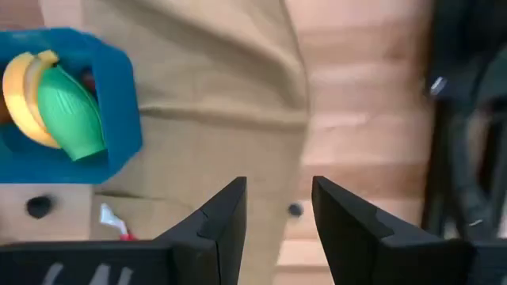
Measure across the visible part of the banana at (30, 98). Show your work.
True size ≈ 7.8 cm
Edges: (29, 53), (31, 139)
Size in pixels = √((31 - 29)² + (139 - 53)²) = 86 px
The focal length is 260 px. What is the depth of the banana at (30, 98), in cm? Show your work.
Distance = focal length · true size / size in pixels = 260 · 7.8 / 86 = 23.6 cm
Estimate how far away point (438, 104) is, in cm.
26.5
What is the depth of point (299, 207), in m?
0.30
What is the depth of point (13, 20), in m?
0.26
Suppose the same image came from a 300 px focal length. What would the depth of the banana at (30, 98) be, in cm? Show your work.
Distance = focal length · true size / size in pixels = 300 · 7.8 / 86 = 27.2 cm
